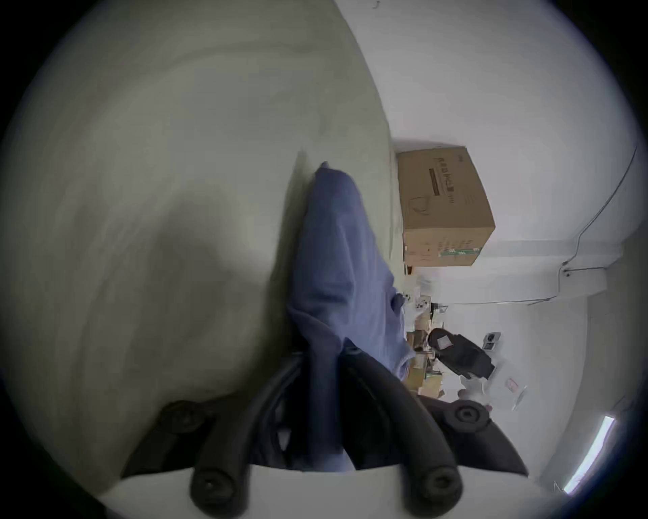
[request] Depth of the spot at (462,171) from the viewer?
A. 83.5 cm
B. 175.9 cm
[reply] A
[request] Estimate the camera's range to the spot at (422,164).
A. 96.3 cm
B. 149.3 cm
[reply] A
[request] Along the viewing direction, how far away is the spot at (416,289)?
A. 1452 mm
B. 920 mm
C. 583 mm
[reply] B
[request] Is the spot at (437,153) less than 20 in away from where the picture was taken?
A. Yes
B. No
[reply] B
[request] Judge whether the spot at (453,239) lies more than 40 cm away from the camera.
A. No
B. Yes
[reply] B
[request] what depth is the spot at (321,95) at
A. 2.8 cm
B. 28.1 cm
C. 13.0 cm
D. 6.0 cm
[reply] C
